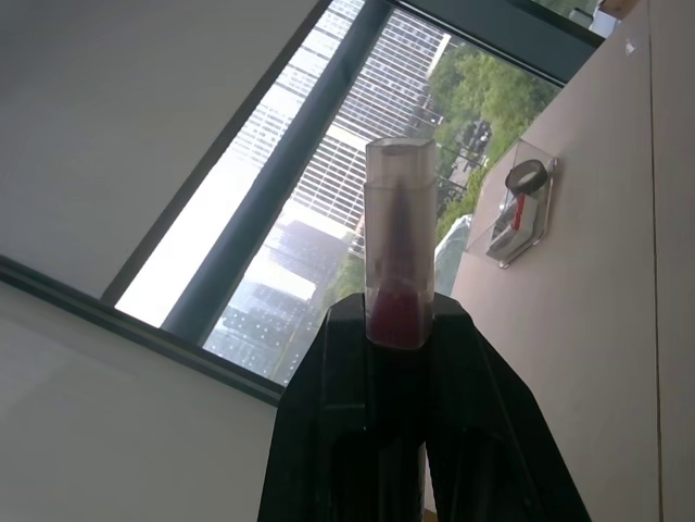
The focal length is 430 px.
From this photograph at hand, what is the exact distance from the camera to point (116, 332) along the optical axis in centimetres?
64.6

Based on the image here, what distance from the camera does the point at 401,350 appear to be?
7.1cm

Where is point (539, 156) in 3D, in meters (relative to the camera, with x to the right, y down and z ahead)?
(0.249, -0.142, 0.556)

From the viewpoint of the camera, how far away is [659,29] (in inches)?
17.74

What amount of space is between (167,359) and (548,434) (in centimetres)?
70.6

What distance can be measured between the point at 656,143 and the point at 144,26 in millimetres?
860

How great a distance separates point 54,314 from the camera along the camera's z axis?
634 millimetres

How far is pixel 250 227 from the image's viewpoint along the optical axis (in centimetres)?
91.1

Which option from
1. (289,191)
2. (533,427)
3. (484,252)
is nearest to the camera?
(533,427)

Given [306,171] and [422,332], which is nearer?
[422,332]

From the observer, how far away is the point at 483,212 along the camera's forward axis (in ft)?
2.285

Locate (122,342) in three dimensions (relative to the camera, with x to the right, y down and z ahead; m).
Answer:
(-0.348, 0.119, 0.659)

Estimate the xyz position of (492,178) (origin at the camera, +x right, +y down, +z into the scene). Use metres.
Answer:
(0.255, -0.152, 0.757)

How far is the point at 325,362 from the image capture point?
0.066 meters

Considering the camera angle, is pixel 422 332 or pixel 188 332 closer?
pixel 422 332

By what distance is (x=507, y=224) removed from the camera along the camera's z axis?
1.744 feet

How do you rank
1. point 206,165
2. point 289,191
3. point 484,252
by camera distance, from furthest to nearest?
point 289,191 > point 206,165 > point 484,252

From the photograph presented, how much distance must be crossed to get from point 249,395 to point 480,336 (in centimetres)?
67.6

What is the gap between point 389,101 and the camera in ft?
4.645

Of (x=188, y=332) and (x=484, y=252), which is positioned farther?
(x=188, y=332)

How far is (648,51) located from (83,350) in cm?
81.5

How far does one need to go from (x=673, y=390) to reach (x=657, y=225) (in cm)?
13.6

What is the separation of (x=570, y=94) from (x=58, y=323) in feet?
2.698
